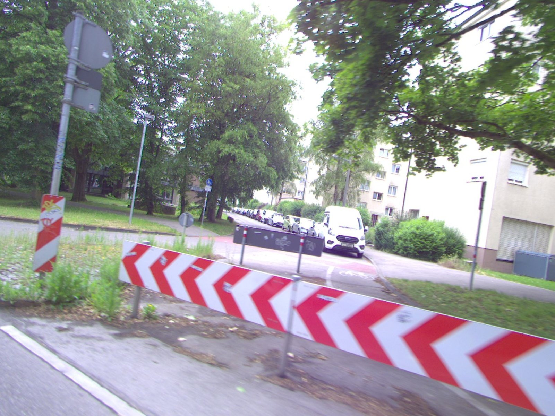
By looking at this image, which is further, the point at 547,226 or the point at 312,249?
the point at 547,226

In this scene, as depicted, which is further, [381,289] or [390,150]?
[390,150]

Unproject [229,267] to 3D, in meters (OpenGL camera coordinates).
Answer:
(-1.22, -1.46, -8.71)

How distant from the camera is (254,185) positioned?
69.3 ft

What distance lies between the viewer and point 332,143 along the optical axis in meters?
9.91

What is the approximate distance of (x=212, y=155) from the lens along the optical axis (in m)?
20.5

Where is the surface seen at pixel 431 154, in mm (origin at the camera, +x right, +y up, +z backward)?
(5079, 1700, -11039)

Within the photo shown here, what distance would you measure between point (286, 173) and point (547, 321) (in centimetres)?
2335

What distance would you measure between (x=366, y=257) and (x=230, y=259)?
9.26m

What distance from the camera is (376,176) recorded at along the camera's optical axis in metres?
46.0

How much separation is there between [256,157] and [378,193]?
31623 mm

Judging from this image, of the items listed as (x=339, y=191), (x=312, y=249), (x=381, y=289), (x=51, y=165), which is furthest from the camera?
(x=339, y=191)

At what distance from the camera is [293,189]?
3103 inches

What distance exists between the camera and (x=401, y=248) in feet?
63.6

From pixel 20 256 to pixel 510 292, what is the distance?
1154cm

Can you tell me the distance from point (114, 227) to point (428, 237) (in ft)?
49.6

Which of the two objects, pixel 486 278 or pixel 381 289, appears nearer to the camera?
pixel 381 289

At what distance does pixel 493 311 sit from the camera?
6.48 meters

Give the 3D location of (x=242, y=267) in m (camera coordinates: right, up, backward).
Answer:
(-0.92, -1.51, -9.08)

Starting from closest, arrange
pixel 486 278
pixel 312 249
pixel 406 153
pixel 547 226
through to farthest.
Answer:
pixel 312 249, pixel 406 153, pixel 486 278, pixel 547 226

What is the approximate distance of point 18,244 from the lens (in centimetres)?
703

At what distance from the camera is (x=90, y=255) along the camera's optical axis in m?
7.08

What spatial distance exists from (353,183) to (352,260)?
31849mm
